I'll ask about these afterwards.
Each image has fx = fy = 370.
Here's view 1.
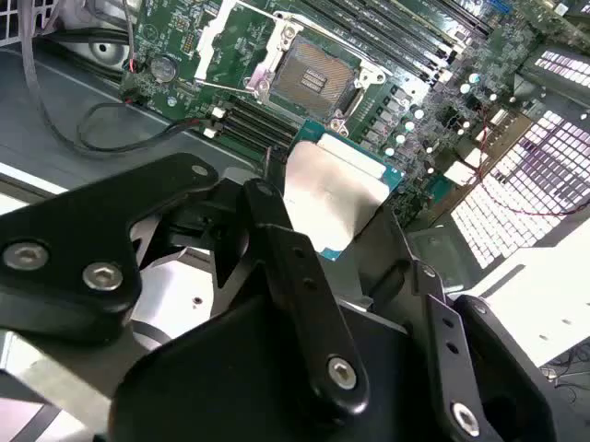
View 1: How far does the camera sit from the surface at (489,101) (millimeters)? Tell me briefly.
306 mm from the camera.
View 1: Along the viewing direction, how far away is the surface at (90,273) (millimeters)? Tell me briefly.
The camera is 64 mm from the surface at (90,273).
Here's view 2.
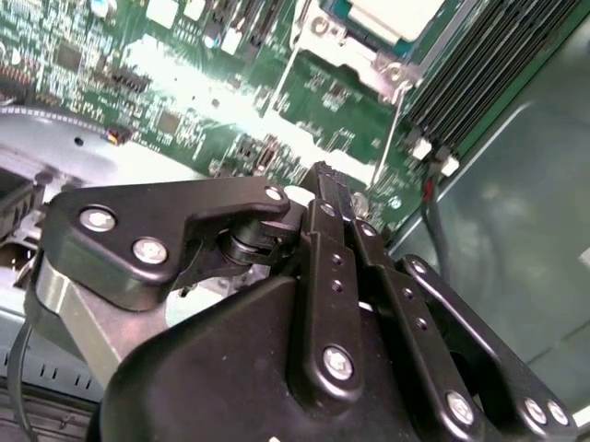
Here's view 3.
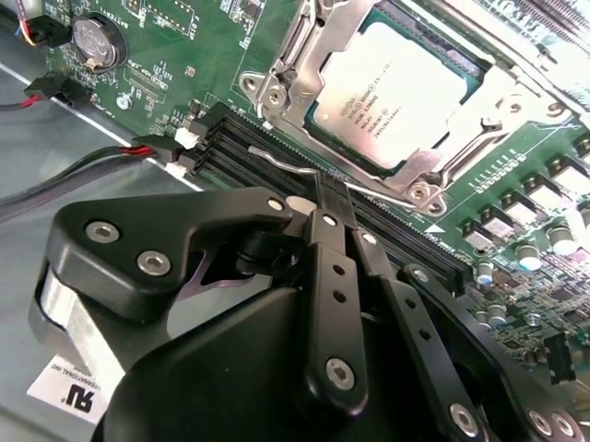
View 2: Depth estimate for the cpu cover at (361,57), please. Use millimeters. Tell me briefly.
Maybe 185 mm.
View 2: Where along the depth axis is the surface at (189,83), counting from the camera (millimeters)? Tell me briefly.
I'd estimate 198 mm.
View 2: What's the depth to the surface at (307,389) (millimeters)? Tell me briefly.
Around 61 mm.
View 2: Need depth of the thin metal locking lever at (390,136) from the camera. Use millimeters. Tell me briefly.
Approximately 206 mm.
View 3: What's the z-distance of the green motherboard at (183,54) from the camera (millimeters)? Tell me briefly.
Around 150 mm.
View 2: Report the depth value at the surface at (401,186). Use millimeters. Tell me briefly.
It's 232 mm away.
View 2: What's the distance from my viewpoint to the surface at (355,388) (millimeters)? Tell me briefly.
It's roughly 62 mm from the lens.
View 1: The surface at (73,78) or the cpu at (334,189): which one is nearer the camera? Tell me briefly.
Going with the cpu at (334,189).
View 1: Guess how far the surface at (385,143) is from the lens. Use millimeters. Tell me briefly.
It's about 334 mm away.
